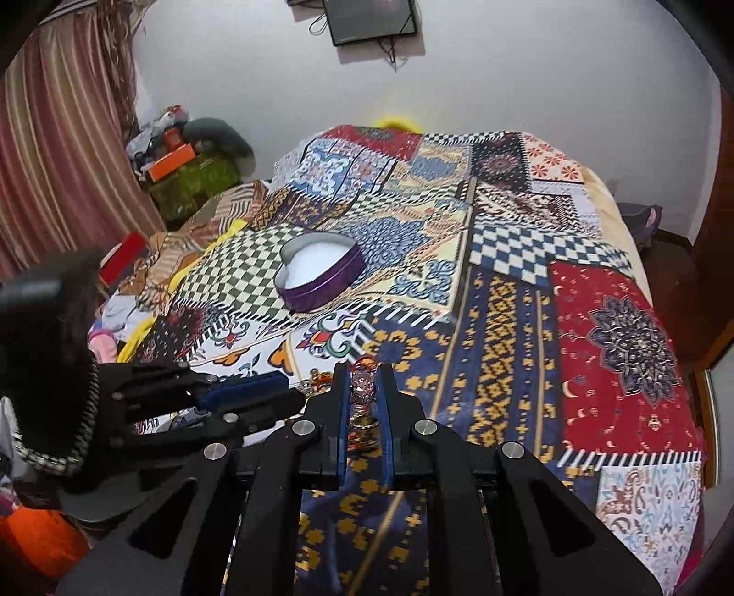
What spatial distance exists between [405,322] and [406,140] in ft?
2.194

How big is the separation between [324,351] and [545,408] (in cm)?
16.2

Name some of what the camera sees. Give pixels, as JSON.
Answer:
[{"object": "pink stone", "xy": [363, 390]}]

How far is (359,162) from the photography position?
22.54 inches

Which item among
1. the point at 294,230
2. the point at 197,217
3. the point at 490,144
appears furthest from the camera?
the point at 197,217

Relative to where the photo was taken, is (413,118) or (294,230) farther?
(413,118)

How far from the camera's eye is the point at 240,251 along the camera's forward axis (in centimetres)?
39.4

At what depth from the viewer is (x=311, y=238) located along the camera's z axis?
33.4cm

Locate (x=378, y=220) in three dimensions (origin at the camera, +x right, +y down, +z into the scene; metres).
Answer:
(0.029, -0.113, 0.376)

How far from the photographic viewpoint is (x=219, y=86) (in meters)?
1.183

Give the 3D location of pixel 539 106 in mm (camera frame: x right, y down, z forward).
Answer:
(855, -925, 880)

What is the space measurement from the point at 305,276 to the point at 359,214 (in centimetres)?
23.8

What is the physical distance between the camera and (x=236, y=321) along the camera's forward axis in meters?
0.315

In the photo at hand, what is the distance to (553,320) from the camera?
0.198 meters

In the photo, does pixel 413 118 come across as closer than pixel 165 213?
Yes

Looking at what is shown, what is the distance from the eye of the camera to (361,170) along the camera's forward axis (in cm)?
56.1

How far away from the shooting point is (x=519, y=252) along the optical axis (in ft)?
0.827

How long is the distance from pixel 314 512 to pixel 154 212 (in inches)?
77.71
